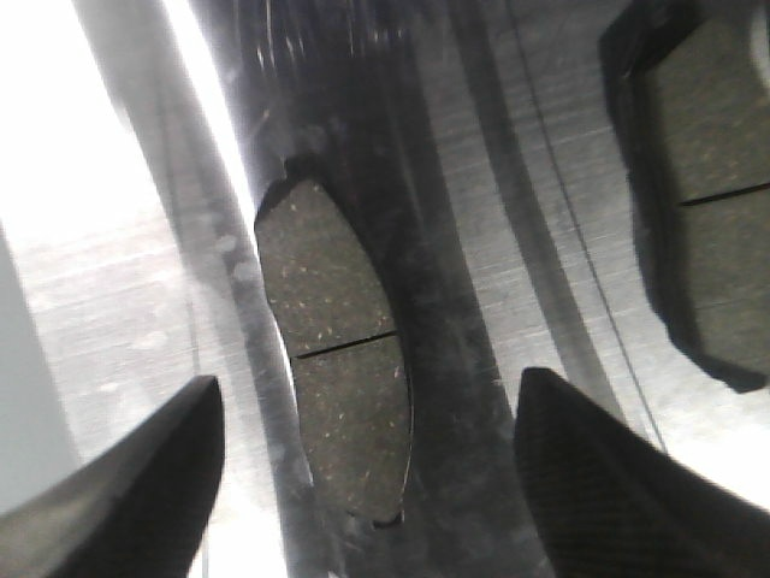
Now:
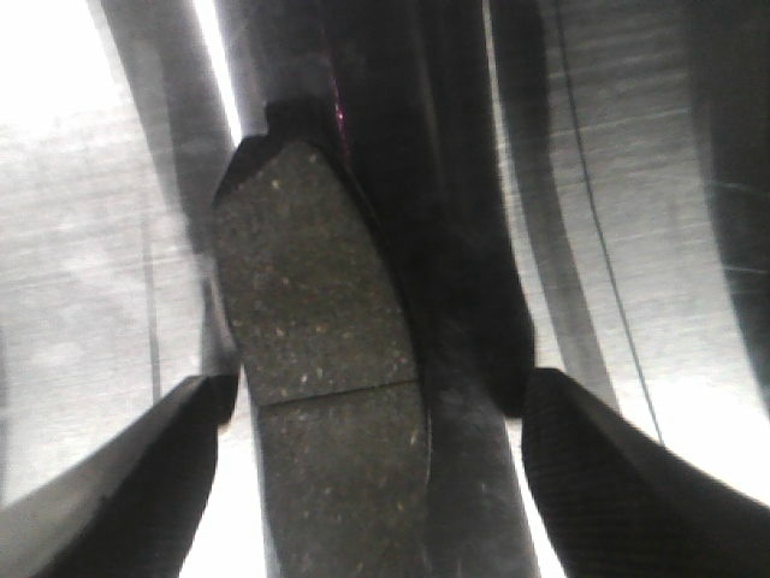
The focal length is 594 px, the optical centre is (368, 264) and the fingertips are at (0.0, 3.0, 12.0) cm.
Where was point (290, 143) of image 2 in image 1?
[301, 181]
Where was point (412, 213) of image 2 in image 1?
[384, 222]
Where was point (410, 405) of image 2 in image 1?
[392, 348]
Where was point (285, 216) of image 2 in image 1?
[301, 226]
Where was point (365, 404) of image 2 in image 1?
[362, 351]
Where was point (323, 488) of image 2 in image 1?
[337, 414]
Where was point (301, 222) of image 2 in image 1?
[311, 229]
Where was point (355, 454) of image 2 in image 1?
[358, 387]
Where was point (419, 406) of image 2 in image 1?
[398, 349]
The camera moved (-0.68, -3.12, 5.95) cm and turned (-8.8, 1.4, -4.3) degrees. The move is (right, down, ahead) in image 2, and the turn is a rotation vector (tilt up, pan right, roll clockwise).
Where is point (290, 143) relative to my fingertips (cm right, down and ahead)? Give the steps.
Match in image 1: (301, 181)
Lens distortion: small
With the camera's turn undone = (301, 181) rotated by (8.8, -1.4, 4.3) degrees = (294, 79)
Disparity in y = 79 − 143 = -64 px
Pixels from centre = 79 − 264 = -185 px
Depth = (focal length × move down − pixels from centre × move ahead) ÷ disparity = (594 × (-3.12) − (-185) × 5.95) ÷ (-64) = (-1853.28 − (-1100.75)) ÷ (-64) = -752.53 ÷ (-64) = 11.8 cm
Right of the camera = (x − centre x) × depth ÷ focal length = (290 − 368) × 11.8 ÷ 594 = -1.5 cm
Down from the camera = (y − centre y) × depth ÷ focal length = (143 − 264) × 11.8 ÷ 594 = -2.4 cm
Offset = (right, down, depth) − fingertips = (-1.5, -2.4, 11.8) − (0.0, 3.0, 12.0) = (-1.5, -5.4, -0.2) cm
Would the fingertips close on that exact spot? no
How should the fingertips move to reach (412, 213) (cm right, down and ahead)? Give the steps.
Match in image 1: (384, 222)
Lens distortion: small
With the camera's turn undone = (384, 222) rotated by (8.8, -1.4, 4.3) degrees = (376, 129)
Disparity in y = 129 − 213 = -84 px
Pixels from centre = 129 − 264 = -135 px
Depth = (focal length × move down − pixels from centre × move ahead) ÷ disparity = (594 × (-3.12) − (-135) × 5.95) ÷ (-84) = (-1853.28 − (-803.25)) ÷ (-84) = -1050.03 ÷ (-84) = 12.5 cm
Right of the camera = (x − centre x) × depth ÷ focal length = (412 − 368) × 12.5 ÷ 594 = 0.9 cm
Down from the camera = (y − centre y) × depth ÷ focal length = (213 − 264) × 12.5 ÷ 594 = -1.1 cm
Offset = (right, down, depth) − fingertips = (0.9, -1.1, 12.5) − (0.0, 3.0, 12.0) = (0.9, -4.1, 0.5) cm
Would the fingertips close on that exact spot? no
